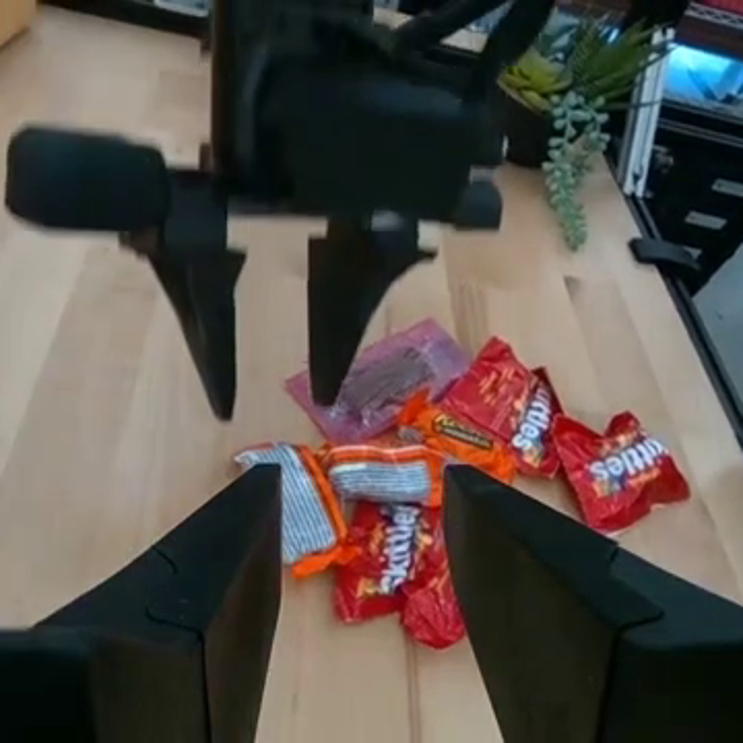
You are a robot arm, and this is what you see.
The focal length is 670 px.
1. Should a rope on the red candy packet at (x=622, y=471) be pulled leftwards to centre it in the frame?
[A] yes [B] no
A
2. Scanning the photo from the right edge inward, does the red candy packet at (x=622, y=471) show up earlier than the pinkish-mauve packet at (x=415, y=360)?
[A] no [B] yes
B
